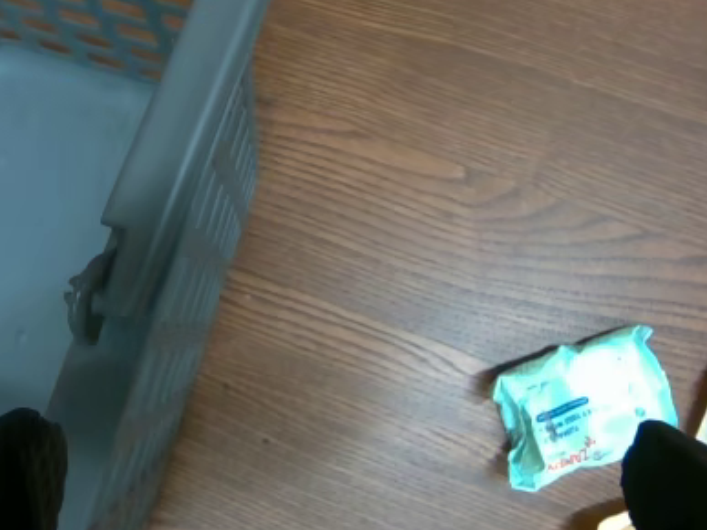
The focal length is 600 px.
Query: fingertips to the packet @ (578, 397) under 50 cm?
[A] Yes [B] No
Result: [A] Yes
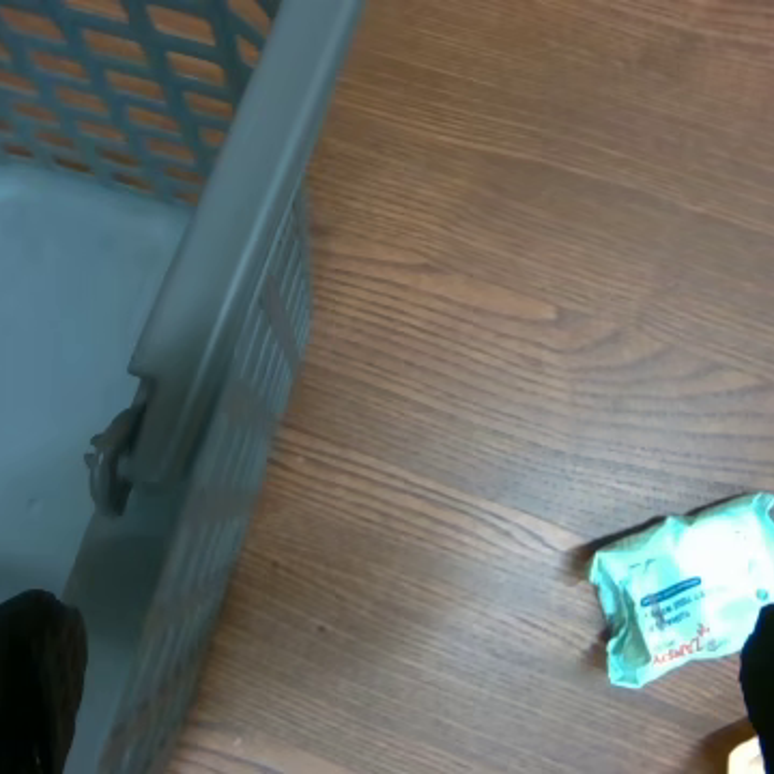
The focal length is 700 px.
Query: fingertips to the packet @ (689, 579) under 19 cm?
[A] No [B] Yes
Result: [A] No
